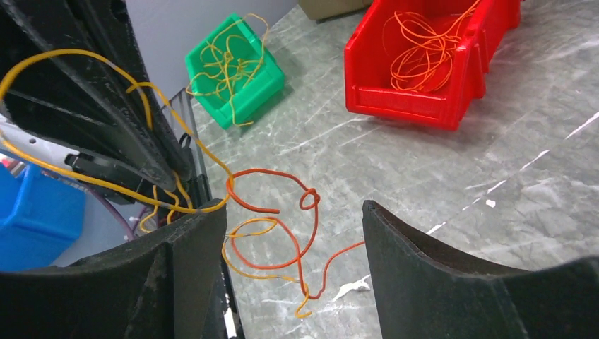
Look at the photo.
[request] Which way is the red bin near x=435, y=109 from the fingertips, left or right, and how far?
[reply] Right: 4.7 inches
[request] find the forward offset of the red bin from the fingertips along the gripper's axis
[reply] 5.1 inches
